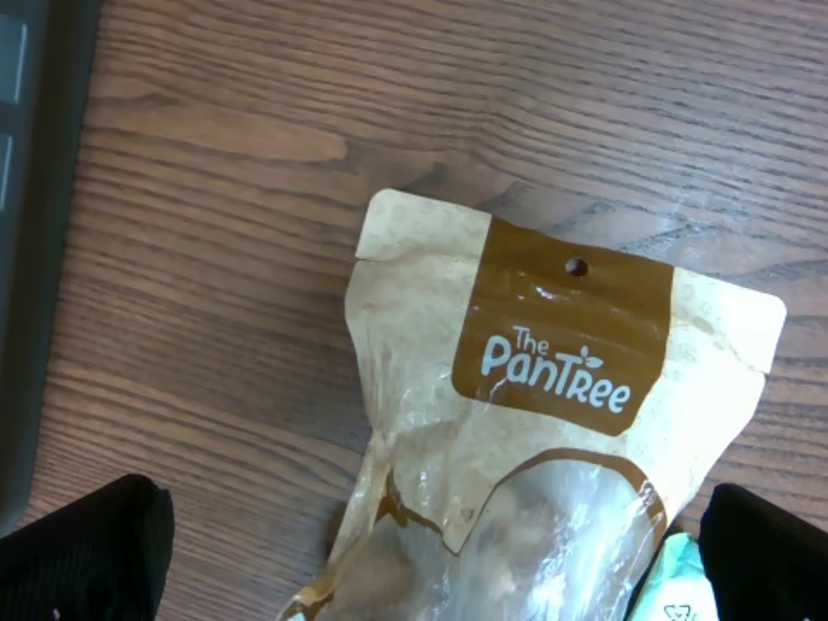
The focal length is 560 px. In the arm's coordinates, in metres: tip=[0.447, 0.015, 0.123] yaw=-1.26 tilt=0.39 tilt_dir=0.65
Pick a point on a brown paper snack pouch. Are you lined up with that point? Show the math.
Brown paper snack pouch: at (568, 359)
Where the gripper would land: (464, 391)
Offset right in the image ≈ 0.034 m
Offset up in the image ≈ 0.010 m
Image right, in the arm's axes = (cos(yaw), sin(yaw)) = (cos(-1.26), sin(-1.26)) = (0.306, -0.952)
Image up, in the arm's axes = (-sin(yaw), cos(yaw)) = (0.952, 0.306)
Move = offset right * image right + offset up * image up = 0.034 * (0.306, -0.952) + 0.010 * (0.952, 0.306) = (0.020, -0.029) m
Goal = tip + move = (0.447, 0.015) + (0.020, -0.029) = (0.467, -0.014) m
Length of the move = sqrt(0.020^2 + (-0.029)^2) = 0.035 m
Lined up (within 0.02 m)? 0.035 >= 0.02, so no
